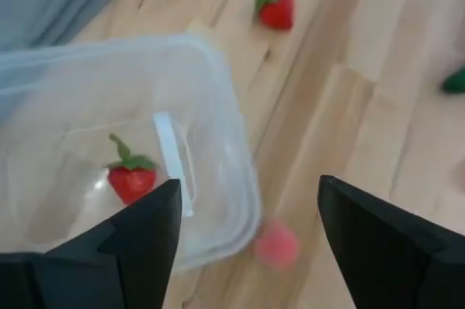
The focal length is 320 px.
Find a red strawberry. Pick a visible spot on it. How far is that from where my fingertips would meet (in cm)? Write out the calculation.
Where the fingertips would meet: pixel (248, 191), depth ≈ 11.0 cm
Red strawberry: pixel (273, 0), depth ≈ 26.3 cm
Ahead = object depth - fingertip depth = 26.3 - 11.0 = 15.3 cm
Right of the fingertips ≈ 3.5 cm
Down from the fingertips ≈ -13.2 cm
Total distance = sqrt(ahead^2 + right^2 + down^2) = sqrt(15.3^2 + 3.5^2 + (-13.2)^2) = 20.5 cm
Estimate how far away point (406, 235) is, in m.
0.064
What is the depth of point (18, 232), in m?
0.218
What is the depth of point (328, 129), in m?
0.275
